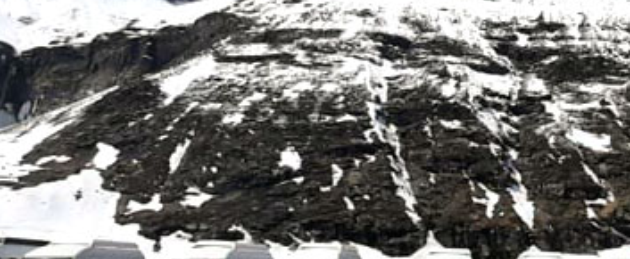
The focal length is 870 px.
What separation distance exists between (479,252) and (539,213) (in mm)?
7982

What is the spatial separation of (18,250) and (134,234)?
144ft

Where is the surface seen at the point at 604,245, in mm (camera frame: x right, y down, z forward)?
(24076, 9832, 70828)

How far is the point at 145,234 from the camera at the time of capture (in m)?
76.6

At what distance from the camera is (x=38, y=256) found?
99.4 feet

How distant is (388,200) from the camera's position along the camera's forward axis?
79.7 meters

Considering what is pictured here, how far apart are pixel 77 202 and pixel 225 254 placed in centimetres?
5557

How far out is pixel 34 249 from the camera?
33.1 meters

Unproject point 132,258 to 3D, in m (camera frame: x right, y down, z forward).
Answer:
(-6.46, 4.66, 34.10)

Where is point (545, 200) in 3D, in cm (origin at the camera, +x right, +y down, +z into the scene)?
(2084, 659, 7757)

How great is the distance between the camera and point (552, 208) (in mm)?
76090

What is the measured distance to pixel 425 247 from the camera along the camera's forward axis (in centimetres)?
7300

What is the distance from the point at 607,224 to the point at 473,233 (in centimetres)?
1173

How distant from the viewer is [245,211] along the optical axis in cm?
8002

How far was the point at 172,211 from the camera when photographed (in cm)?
8038

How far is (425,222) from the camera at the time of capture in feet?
250
